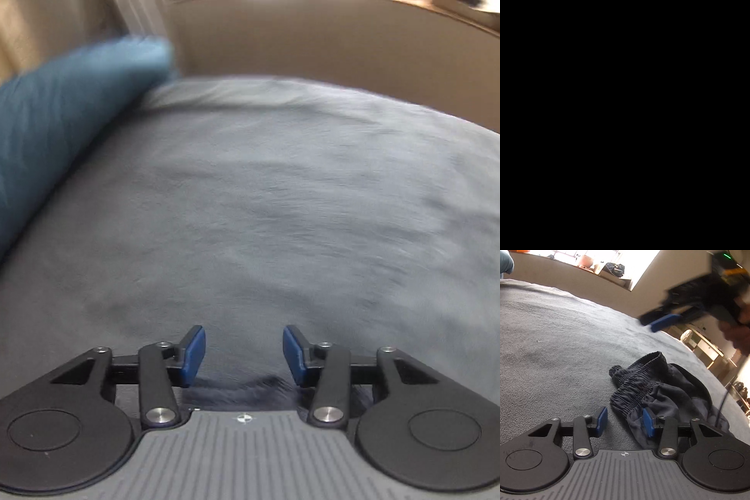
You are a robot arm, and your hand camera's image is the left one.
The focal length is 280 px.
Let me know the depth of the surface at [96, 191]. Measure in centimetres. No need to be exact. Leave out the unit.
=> 38
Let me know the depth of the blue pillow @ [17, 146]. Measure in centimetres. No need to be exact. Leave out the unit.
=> 30
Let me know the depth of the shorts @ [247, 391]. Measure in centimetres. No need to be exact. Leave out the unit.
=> 20
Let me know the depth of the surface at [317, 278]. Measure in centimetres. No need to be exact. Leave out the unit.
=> 27
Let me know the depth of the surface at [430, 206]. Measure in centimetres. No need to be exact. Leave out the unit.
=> 29
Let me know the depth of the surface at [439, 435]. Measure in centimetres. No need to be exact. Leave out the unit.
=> 4
